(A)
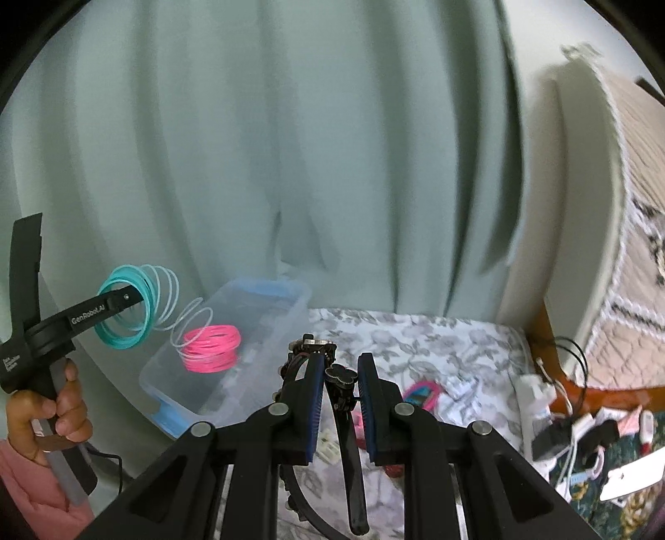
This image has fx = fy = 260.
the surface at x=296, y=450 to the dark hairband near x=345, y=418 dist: 5 cm
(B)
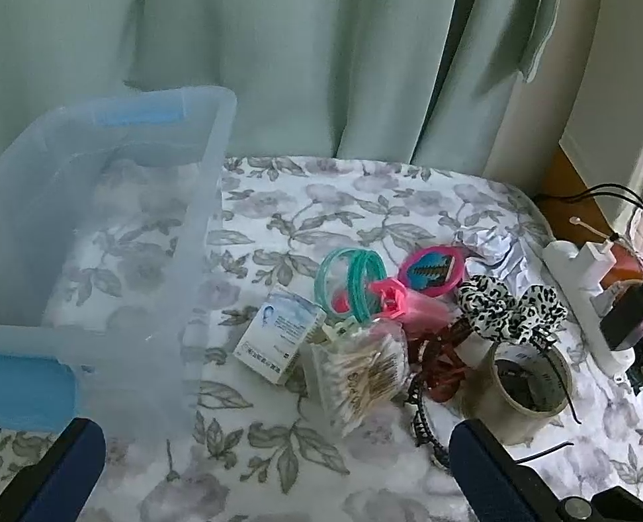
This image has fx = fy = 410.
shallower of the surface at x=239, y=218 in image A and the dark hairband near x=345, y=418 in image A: the dark hairband near x=345, y=418 in image A
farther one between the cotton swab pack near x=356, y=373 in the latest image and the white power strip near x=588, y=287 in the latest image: the white power strip
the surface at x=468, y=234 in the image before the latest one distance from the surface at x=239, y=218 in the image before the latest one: 45 cm
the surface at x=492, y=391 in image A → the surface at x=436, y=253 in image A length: 27 cm
